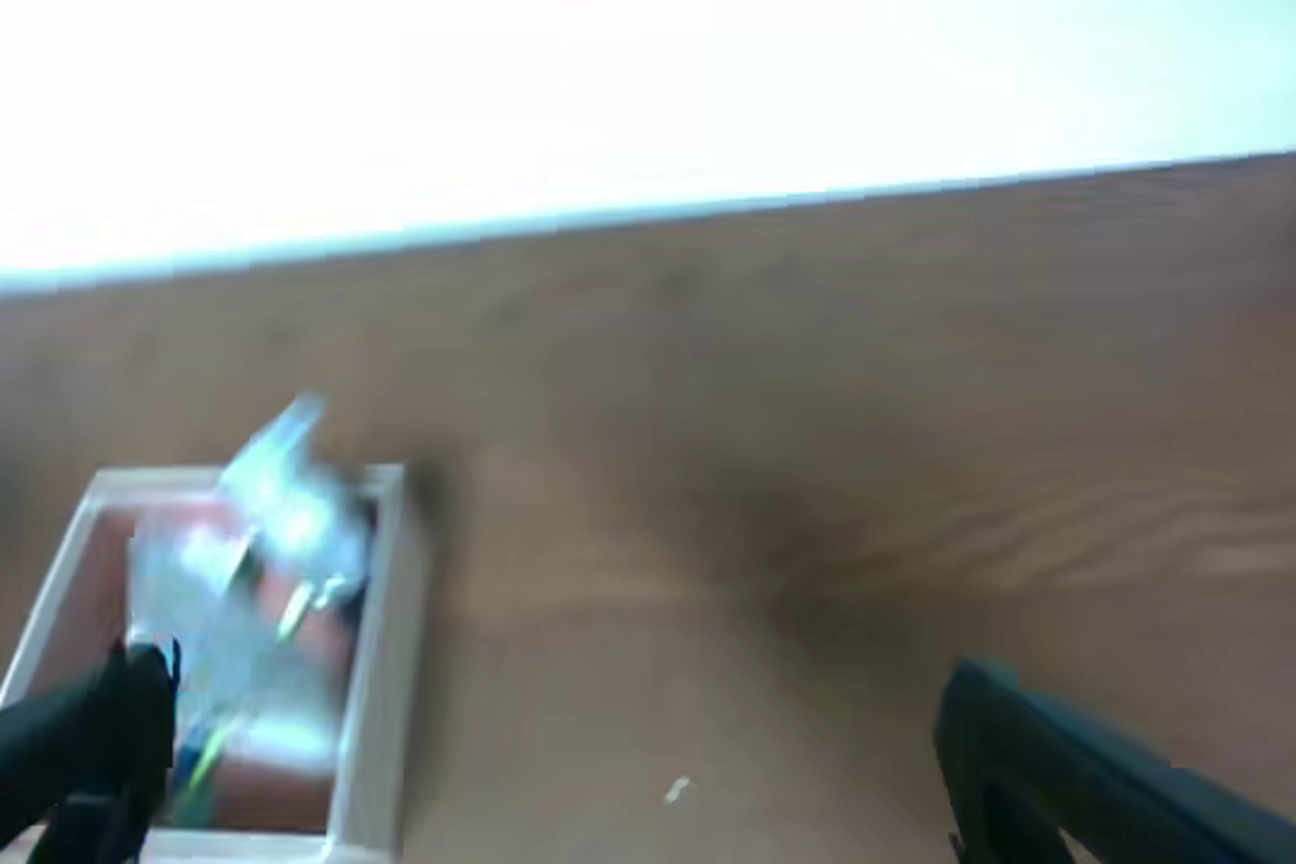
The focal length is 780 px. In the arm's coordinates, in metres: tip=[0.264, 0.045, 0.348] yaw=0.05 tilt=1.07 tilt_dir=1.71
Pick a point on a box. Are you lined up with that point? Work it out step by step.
Box: pixel (390, 649)
Going straight down, the gripper lands: below the image
Error right in the image ≈ -0.134 m
Error up in the image ≈ 0.123 m
Image right, in the arm's axes = (cos(yaw), sin(yaw)) = (cos(0.05), sin(0.05)) = (0.999, 0.050)
Image up, in the arm's axes = (-sin(yaw), cos(yaw)) = (-0.050, 0.999)
Move = error right · image right + error up · image up = -0.134 · (0.999, 0.050) + 0.123 · (-0.050, 0.999) = (-0.140, 0.116) m
New position = tip + move = (0.264, 0.045) + (-0.140, 0.116) = (0.124, 0.161) m
Distance to move = √((-0.140)² + 0.116²) = 0.182 m
Lined up (within 0.02 m)? 0.182 ≥ 0.02, so no
